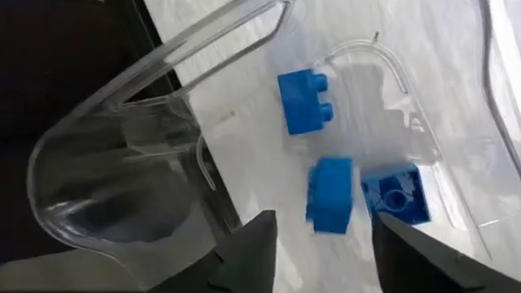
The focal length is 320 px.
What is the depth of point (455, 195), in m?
0.201
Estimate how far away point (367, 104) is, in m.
0.197
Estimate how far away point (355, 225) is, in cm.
21.8
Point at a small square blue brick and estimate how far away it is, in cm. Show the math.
Pixel: (329, 199)
Opposite edges: (327, 231), (333, 158)
Apparent size = sqrt((333 - 327)**2 + (231 - 158)**2) = 73 px
True size ~ 4.2 cm
Depth = focal length * true size / apparent size = 320 * 4.2 / 73 = 18.4 cm
